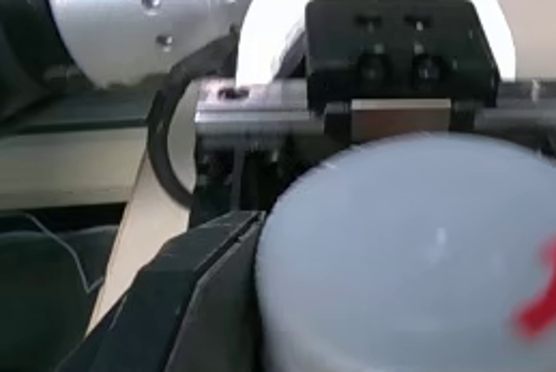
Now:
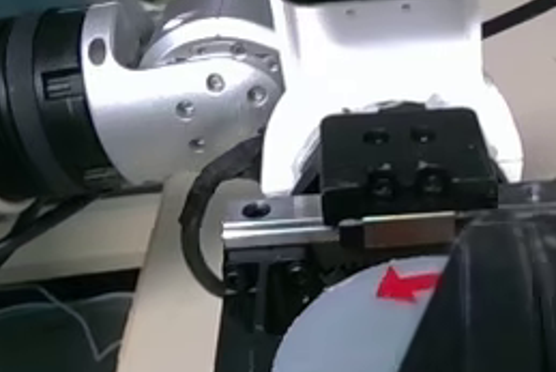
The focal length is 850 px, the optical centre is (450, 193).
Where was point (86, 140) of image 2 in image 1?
[46, 33]
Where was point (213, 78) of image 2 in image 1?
out of view
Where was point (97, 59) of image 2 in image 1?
out of view
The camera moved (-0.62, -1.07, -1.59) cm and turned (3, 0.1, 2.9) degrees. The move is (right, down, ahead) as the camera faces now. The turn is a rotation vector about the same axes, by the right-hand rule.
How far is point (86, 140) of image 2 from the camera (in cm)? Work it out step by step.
In image 1: (46, 33)
Lens distortion: small
With the camera's turn undone = (46, 33) rotated by (-3, -0.1, -2.9) degrees = (41, 99)
Disparity in x = 41 - 86 = -45 px
Pixels from centre = 41 - 450 = -409 px
Depth = (focal length · move right - pixels from centre · move ahead) / disparity = (850 · (-0.62) - (-409) · (-1.59)) / (-45) = (-527 - 650.31) / (-45) = -1177.31 / (-45) = 26.2 cm
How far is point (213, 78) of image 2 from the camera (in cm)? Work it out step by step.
In image 1: out of view, so can't triangulate
Depth by eye ≈ 25.4 cm
